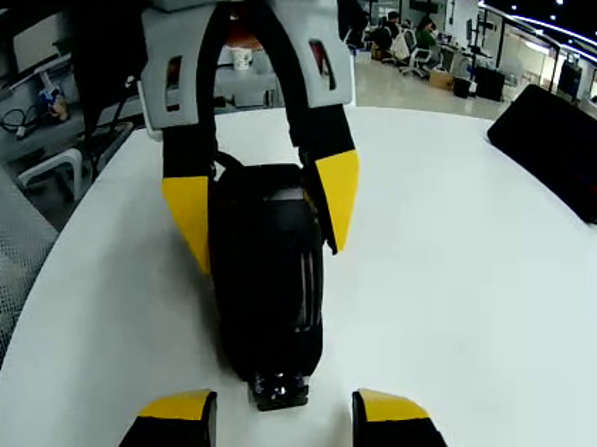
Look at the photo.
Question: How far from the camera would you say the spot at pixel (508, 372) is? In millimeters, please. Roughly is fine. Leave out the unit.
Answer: 128

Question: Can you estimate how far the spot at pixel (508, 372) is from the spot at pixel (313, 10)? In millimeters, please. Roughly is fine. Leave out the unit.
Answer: 213

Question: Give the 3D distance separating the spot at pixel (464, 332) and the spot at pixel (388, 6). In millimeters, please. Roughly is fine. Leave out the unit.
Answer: 6113

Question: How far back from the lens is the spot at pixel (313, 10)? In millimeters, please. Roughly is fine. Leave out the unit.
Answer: 112

